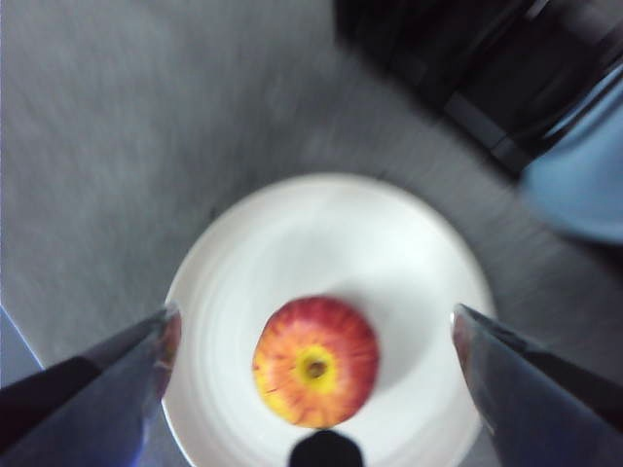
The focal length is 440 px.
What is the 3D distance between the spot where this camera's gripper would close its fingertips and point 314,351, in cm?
8.7

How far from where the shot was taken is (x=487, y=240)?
0.293 meters

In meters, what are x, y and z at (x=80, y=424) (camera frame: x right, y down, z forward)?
(-0.045, 0.037, 0.084)

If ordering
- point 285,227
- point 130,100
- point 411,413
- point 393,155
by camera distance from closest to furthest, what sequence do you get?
point 411,413 < point 285,227 < point 393,155 < point 130,100

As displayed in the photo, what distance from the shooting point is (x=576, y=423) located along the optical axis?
82 mm

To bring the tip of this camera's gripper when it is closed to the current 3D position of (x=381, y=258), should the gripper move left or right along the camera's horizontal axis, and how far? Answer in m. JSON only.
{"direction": "right", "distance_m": 0.041}

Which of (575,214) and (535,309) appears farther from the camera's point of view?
(535,309)

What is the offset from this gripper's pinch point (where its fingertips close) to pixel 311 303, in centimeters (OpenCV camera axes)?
(-0.4, 1.0, 8.8)

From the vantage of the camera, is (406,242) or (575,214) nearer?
(575,214)

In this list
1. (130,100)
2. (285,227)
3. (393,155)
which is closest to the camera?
(285,227)

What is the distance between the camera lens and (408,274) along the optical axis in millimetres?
281

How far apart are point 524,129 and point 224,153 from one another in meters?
0.207

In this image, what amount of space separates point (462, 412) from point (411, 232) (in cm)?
10.9

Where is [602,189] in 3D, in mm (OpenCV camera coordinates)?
(131, -20, 204)

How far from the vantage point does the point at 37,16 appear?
0.370m

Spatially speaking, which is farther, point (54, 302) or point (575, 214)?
point (54, 302)

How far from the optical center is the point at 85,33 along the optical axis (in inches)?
14.21

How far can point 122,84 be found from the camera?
0.346 metres

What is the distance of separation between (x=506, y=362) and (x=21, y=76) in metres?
0.413

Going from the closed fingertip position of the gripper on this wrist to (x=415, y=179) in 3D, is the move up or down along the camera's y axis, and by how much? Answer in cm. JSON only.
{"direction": "up", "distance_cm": 6.3}

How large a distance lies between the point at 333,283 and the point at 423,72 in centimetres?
15.4

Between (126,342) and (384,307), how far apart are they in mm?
202

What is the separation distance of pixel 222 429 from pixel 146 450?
54 millimetres

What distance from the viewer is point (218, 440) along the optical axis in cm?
25.7

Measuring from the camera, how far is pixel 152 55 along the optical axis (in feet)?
1.148

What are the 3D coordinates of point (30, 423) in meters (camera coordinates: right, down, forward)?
(-0.047, 0.031, 0.071)

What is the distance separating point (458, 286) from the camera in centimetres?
26.8
